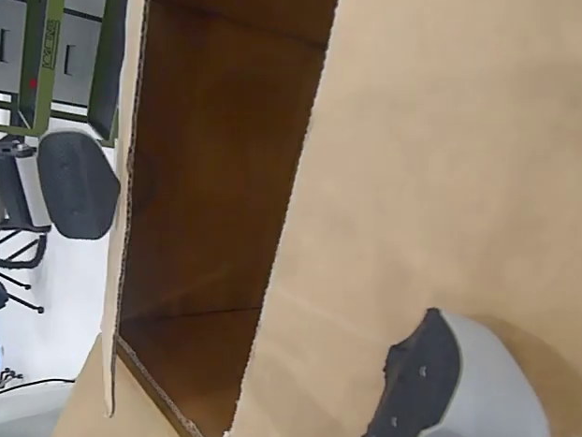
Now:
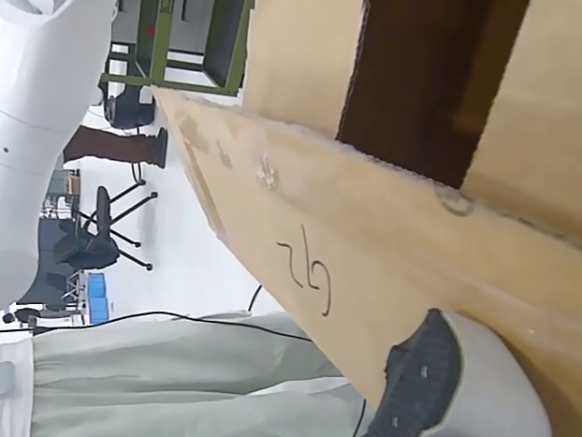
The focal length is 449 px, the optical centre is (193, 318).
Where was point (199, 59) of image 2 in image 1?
[83, 111]
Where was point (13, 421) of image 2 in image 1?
out of view
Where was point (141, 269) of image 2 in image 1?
[32, 313]
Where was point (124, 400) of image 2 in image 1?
out of view
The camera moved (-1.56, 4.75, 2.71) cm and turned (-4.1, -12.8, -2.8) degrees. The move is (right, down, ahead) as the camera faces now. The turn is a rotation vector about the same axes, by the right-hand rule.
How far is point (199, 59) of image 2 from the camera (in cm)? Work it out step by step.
Same point in image 1: (83, 111)
Lens distortion: small
With the camera's turn undone = (83, 111) rotated by (4.1, 12.8, 2.8) degrees = (194, 74)
Disparity in y = 74 - 59 = 15 px
Pixels from centre = 74 - 318 = -244 px
Depth = (focal length * move down - pixels from centre * move ahead) / disparity = (449 * 4.75 - (-244) * 2.71) / 15 = (2132.75 - (-661.24)) / 15 = 2793.99 / 15 = 186.3 cm
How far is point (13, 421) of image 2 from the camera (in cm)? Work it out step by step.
Same point in image 1: out of view, so can't triangulate
Depth by eye ≈ 77.5 cm
